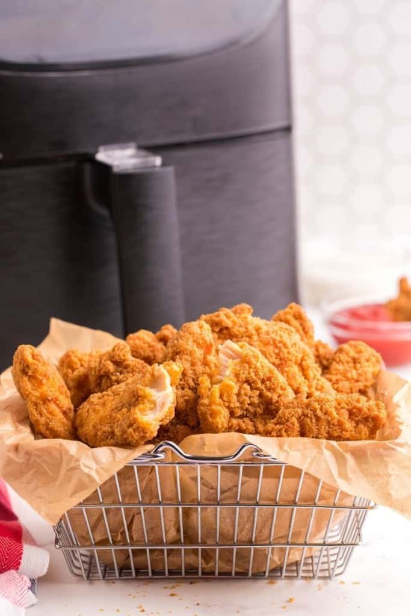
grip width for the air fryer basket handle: 52 millimetres.
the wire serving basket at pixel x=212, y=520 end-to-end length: 193 millimetres.
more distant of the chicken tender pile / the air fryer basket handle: The air fryer basket handle.
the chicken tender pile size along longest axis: 226 millimetres.
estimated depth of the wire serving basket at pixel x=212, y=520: 812 millimetres.
